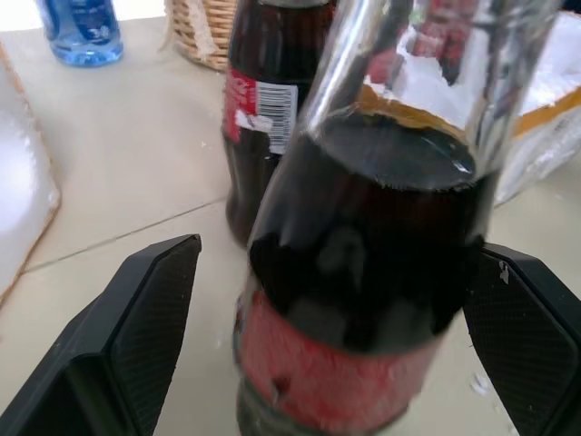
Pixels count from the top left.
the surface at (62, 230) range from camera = 21.8 cm
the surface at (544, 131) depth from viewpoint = 21.8 cm
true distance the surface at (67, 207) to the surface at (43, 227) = 2.3 cm
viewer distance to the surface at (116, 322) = 6.0 cm
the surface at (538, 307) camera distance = 6.5 cm
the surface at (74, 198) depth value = 23.9 cm
